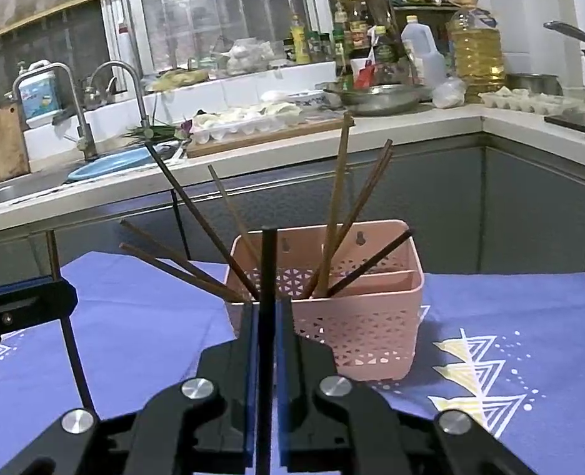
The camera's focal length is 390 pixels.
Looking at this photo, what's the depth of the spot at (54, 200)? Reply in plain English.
Its depth is about 73 cm.
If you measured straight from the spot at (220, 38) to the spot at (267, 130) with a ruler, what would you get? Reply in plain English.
Looks like 73 cm.
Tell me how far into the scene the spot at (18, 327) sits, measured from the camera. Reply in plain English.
13 cm from the camera.
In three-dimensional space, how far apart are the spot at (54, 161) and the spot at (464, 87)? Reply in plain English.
It's about 135 cm.
